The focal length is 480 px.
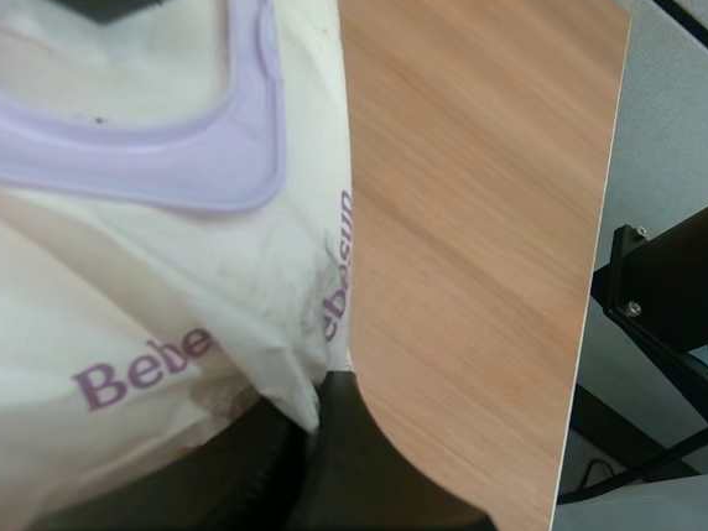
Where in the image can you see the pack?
[142, 291]

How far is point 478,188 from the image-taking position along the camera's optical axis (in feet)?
0.823

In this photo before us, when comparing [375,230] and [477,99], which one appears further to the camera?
[477,99]

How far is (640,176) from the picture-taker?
0.702m

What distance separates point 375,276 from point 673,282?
177 mm

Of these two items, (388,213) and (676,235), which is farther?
(676,235)

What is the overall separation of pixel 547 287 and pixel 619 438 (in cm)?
110.8

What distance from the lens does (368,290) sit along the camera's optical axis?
0.619ft

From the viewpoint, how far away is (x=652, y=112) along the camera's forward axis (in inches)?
24.64

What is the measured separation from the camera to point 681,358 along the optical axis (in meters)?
0.269

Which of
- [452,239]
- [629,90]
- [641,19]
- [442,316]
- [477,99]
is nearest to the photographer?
[442,316]

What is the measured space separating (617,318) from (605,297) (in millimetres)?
13

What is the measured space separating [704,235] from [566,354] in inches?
4.17

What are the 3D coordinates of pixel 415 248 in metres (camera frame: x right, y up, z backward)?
(0.027, 0.008, -0.210)

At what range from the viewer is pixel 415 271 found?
204mm

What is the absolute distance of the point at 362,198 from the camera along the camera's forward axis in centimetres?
21.0

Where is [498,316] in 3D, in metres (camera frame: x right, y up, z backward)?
(0.064, -0.023, -0.213)

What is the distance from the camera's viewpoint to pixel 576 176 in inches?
11.93
